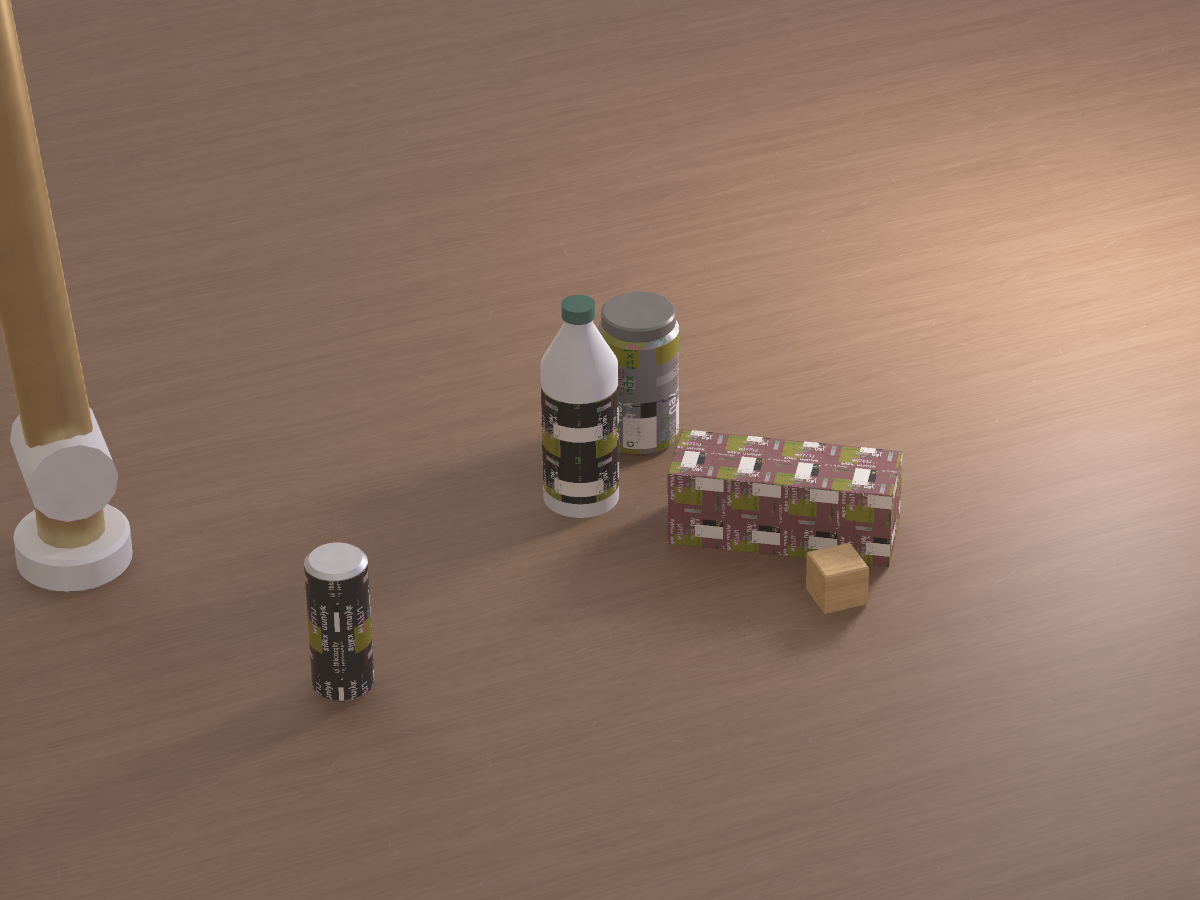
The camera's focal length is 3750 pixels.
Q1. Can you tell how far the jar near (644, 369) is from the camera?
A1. Roughly 3.43 metres.

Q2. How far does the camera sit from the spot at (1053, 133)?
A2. Roughly 3.99 metres.

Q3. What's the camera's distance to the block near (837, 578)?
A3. Roughly 3.26 metres.

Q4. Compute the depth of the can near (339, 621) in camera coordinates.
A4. Roughly 3.13 metres.

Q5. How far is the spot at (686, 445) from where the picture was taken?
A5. Roughly 3.36 metres.

